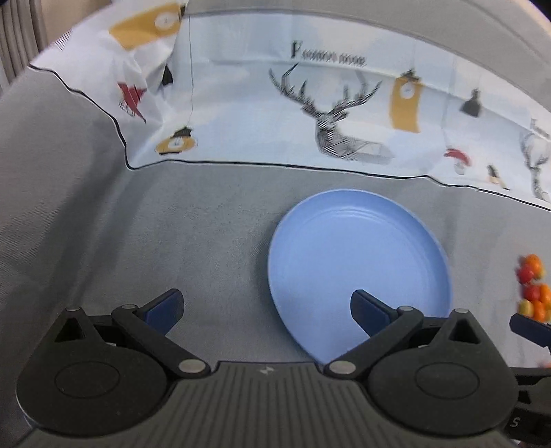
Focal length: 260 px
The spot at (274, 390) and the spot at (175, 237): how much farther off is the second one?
19.7 centimetres
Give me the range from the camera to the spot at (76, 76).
19.3 centimetres
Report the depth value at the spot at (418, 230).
25.5 centimetres
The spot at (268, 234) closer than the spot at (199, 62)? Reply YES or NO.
YES
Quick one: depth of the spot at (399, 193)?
31.1 centimetres
